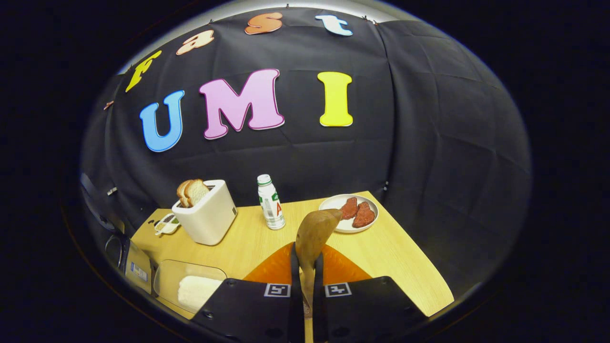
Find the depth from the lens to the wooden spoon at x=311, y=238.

10.2 centimeters, roughly.

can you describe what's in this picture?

a fisheye view of a gripper holding a wooden utensil over a table with a toaster with bread in it, a white bottle and a plate of reddish-brown food, with colorful letters on a black curtain behind.

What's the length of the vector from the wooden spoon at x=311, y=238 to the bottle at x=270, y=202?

Approximately 35.3 centimeters.

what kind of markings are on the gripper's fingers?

they have small black and white square markers on them.

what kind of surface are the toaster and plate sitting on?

a light wooden table

